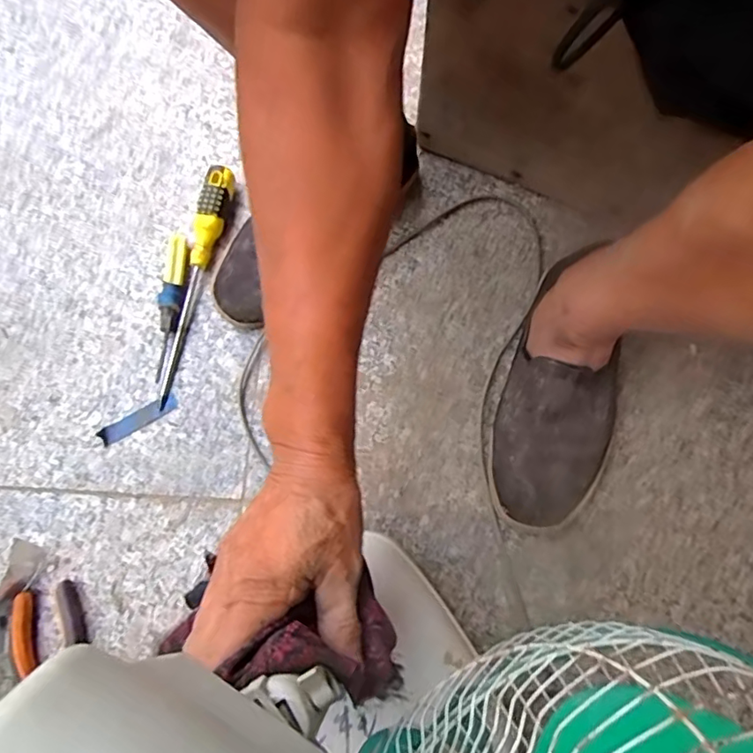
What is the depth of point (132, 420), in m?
0.497
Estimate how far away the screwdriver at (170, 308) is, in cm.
52.6
